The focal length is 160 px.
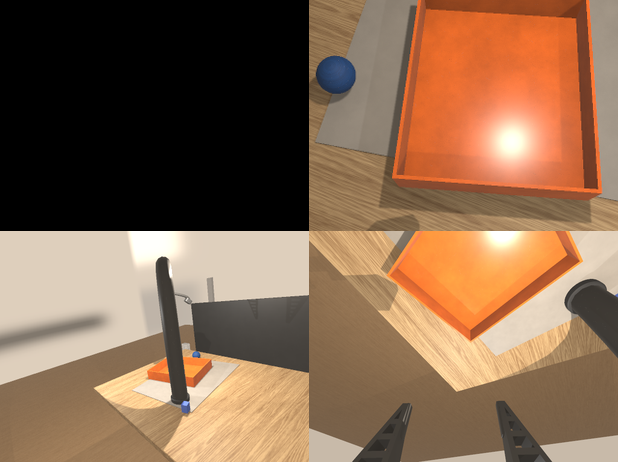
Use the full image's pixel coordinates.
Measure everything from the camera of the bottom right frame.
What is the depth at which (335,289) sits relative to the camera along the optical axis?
4.504 ft

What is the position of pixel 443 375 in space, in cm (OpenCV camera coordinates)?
(-8.4, 11.7, 66.3)

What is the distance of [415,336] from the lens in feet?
1.749

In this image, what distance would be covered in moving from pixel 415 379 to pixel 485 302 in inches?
77.29

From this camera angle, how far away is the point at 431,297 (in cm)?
43.1

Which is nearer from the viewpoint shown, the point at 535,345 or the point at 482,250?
the point at 482,250

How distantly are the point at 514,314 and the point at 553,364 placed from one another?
5.833 feet

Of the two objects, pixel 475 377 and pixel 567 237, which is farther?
pixel 475 377

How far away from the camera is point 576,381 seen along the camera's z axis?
214.4cm

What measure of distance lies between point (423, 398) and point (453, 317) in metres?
2.295

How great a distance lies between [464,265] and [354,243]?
0.821 ft

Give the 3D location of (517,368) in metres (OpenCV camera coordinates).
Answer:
(0.210, 0.086, 0.628)

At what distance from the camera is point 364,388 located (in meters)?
2.364

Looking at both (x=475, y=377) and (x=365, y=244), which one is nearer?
(x=365, y=244)

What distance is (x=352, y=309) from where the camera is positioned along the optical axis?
4.905ft

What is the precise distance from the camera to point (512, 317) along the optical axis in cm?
47.3

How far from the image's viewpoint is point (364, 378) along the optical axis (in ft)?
7.212

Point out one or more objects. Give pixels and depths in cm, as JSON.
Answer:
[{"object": "bin", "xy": [481, 272], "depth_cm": 39.1}]
